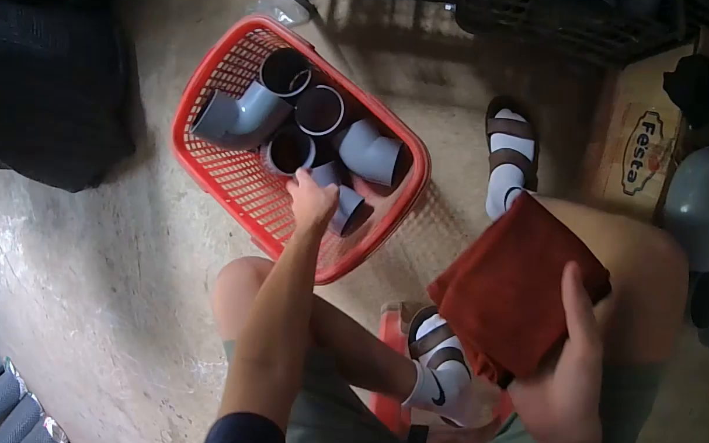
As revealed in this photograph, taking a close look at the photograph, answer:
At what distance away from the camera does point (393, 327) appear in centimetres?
73.0

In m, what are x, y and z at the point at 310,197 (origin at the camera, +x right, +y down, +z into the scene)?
(-0.067, -0.036, 0.536)

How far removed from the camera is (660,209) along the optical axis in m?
0.34

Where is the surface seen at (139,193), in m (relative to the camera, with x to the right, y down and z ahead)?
(-0.677, -0.102, 0.981)

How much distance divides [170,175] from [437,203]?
0.73 meters

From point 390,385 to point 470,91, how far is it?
0.59 m

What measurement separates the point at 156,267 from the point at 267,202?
585 millimetres

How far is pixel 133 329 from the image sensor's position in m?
1.14

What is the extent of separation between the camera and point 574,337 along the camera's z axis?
197 millimetres

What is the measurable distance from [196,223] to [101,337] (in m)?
0.87

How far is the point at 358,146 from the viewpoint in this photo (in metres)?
0.68

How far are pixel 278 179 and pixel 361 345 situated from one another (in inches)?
16.99

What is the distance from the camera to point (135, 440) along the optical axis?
1338 mm

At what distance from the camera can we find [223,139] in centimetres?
60.3

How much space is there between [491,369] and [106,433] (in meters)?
2.26

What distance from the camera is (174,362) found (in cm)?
111.7

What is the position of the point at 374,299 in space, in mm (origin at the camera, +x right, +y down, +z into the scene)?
(48, 188, 854)

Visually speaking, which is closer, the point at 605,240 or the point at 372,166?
the point at 605,240

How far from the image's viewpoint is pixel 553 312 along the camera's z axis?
21.8 cm
